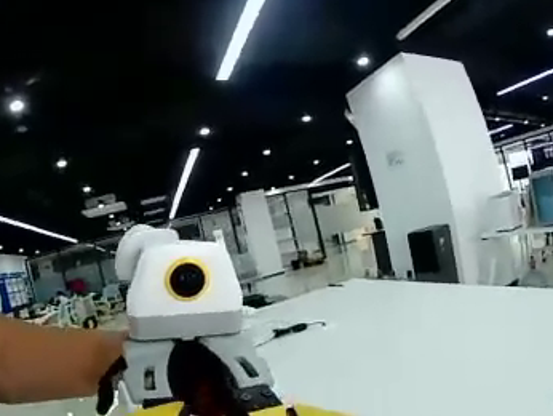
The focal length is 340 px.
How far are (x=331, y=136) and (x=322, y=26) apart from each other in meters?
2.64

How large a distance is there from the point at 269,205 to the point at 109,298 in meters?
3.41

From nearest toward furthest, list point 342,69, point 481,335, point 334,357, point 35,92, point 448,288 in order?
point 481,335 < point 334,357 < point 448,288 < point 35,92 < point 342,69

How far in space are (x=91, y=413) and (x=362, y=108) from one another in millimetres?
4150

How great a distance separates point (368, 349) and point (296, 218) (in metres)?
4.51

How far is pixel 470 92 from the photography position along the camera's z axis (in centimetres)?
308.2

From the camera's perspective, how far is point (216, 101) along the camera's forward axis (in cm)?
355.1

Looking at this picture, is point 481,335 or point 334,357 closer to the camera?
point 481,335

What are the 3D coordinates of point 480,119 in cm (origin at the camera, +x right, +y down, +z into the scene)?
(217.5, -101.8, 305.2)

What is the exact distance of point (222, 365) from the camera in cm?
18.1

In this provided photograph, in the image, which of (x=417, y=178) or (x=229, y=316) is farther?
(x=417, y=178)

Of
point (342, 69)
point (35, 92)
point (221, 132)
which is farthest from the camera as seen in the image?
point (221, 132)

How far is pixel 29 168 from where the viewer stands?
3502 millimetres

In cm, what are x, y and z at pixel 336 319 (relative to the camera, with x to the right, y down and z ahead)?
(24.5, 43.5, 127.8)

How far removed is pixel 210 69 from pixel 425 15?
2.06m

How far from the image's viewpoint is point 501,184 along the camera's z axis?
2987mm

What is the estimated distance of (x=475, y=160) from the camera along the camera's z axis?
2.89m

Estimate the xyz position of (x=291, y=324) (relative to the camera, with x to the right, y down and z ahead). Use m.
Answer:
(0.069, 0.484, 1.360)

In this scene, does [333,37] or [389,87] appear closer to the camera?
[333,37]

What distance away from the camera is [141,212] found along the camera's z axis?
5339 millimetres

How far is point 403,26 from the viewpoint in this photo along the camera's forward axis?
107.13 inches

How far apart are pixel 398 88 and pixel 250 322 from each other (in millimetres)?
2616

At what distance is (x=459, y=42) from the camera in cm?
299.9
